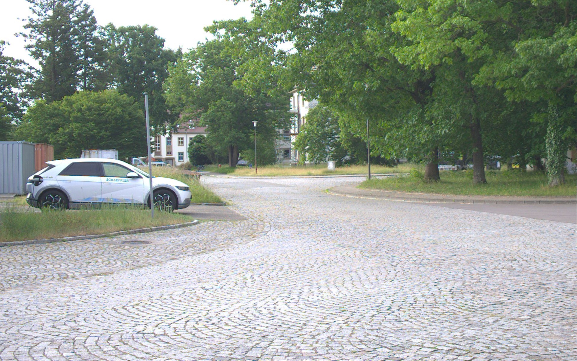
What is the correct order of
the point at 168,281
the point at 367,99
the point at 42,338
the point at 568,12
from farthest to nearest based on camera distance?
the point at 367,99, the point at 568,12, the point at 168,281, the point at 42,338

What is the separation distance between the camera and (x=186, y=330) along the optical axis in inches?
358

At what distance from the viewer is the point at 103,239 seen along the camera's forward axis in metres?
21.1

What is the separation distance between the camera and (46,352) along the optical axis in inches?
325

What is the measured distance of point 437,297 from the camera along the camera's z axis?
1094 cm

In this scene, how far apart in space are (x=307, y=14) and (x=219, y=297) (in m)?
30.7

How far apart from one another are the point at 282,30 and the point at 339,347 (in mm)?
34866

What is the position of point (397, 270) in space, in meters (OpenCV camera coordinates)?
(1.47, 1.24, 13.72)

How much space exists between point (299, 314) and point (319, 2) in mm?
33529

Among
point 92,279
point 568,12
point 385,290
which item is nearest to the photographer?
point 385,290

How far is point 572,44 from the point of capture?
99.4 feet

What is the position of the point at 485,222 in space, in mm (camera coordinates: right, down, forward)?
(4518, 1038, 23390)

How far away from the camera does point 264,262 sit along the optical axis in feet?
50.8

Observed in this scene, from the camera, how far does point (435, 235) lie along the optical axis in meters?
20.3

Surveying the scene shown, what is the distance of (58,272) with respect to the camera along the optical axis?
1577 cm

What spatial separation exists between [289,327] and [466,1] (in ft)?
83.0

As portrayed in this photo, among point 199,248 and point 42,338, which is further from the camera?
point 199,248

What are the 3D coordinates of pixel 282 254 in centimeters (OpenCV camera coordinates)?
(-8, 128, 1711)

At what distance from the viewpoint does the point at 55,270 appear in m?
16.0

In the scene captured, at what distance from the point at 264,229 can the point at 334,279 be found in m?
11.4

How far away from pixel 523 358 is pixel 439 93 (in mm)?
39747

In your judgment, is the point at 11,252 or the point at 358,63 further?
the point at 358,63

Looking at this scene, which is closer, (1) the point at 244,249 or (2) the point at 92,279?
(2) the point at 92,279
